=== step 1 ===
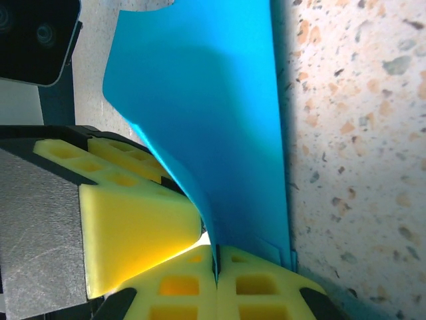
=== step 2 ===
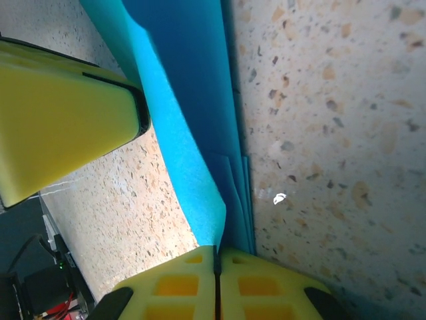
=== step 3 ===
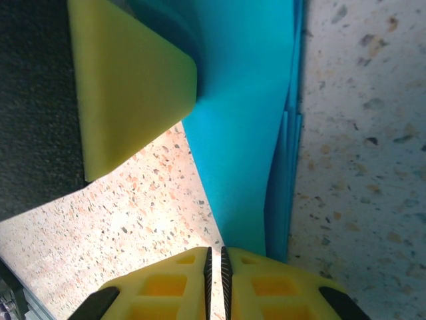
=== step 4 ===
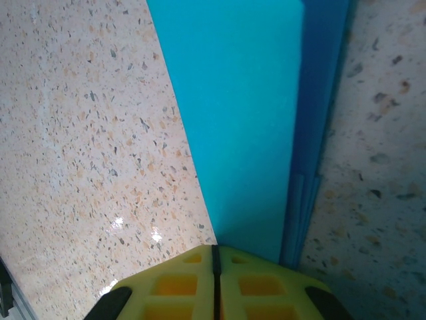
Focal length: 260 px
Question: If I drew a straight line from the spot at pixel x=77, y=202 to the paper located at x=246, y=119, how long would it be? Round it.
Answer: 13cm

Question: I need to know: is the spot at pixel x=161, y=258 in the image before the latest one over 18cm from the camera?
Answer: no

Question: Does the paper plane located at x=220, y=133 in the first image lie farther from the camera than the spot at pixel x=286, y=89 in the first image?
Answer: yes

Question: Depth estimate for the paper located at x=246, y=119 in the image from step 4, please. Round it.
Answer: 7cm

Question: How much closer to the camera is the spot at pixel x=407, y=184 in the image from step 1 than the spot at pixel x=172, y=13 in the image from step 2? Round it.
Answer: 2cm

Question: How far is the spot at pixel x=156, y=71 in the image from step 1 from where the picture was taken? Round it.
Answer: 12cm

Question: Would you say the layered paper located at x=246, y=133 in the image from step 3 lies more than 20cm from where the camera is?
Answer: no

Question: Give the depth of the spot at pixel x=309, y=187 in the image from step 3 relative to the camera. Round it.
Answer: 7cm

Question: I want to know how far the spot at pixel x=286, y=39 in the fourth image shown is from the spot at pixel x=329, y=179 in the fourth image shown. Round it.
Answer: 4cm

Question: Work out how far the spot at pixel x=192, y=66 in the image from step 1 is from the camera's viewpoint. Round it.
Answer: 10cm

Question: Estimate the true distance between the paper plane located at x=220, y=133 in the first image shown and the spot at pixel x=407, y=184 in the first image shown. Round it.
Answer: 6cm

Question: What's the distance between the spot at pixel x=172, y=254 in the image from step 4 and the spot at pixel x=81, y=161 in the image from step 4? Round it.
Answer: 8cm

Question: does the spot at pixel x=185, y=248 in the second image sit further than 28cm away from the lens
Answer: no

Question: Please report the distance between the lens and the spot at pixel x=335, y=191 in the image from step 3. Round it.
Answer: 7cm

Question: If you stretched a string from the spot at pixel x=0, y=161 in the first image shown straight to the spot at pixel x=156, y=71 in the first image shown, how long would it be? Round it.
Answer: 7cm

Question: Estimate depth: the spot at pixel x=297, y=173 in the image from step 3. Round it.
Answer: 7cm

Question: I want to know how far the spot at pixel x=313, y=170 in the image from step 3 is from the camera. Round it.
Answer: 7cm

